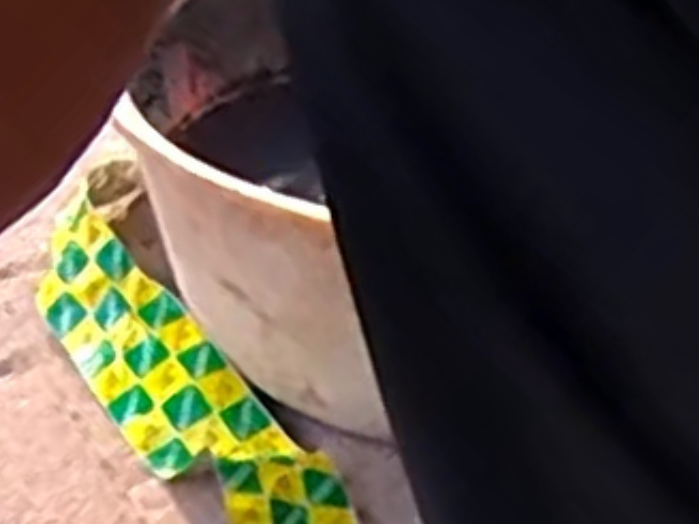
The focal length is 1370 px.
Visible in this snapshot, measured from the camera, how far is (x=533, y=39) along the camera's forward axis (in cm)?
25.5

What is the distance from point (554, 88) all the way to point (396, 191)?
5.4cm

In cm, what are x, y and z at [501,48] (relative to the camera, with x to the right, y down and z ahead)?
(2.7, -3.9, 25.7)

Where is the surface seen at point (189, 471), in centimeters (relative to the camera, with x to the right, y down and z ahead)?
(-7.9, 10.3, 67.2)

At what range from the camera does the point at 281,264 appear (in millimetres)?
632

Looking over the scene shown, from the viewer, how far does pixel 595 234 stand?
289 millimetres

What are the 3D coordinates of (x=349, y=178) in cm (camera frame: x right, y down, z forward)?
(0.0, -1.8, 30.8)

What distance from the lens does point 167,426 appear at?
69.8cm

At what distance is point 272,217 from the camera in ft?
1.99

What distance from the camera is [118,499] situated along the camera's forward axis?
65.8 centimetres

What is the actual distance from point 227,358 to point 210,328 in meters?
0.02

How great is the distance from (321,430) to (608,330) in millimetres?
407

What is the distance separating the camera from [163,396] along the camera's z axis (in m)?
0.71

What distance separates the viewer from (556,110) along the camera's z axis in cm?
26.7

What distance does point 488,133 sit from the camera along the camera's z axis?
0.907ft
